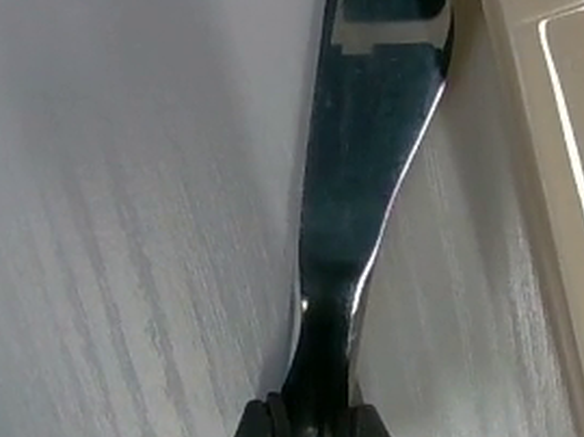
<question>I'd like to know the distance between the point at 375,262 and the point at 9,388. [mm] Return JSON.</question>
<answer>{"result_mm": 70}</answer>
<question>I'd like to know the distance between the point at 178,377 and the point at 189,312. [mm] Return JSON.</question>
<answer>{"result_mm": 13}</answer>
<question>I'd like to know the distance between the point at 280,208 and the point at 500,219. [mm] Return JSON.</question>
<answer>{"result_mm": 35}</answer>
